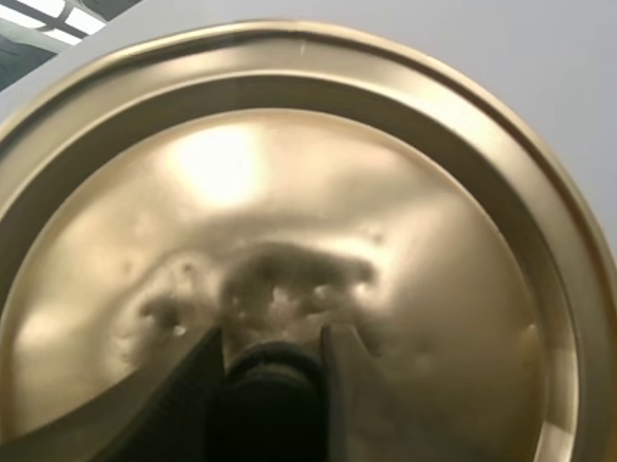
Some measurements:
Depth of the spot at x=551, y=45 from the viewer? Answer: 35.5 cm
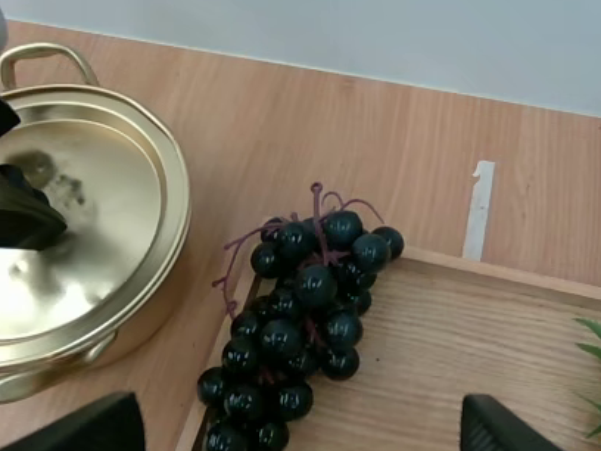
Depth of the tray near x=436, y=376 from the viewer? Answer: 30.8 cm
